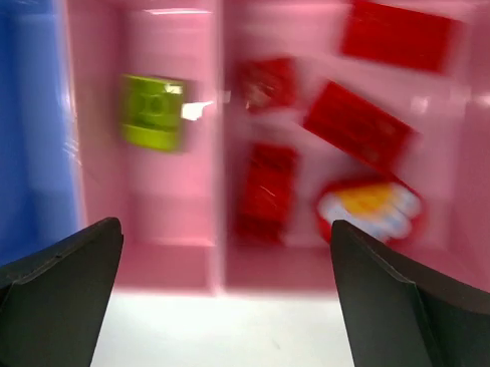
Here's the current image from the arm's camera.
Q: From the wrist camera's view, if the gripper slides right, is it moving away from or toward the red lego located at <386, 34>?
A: toward
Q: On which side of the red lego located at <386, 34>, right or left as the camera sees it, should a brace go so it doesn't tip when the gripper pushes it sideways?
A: right
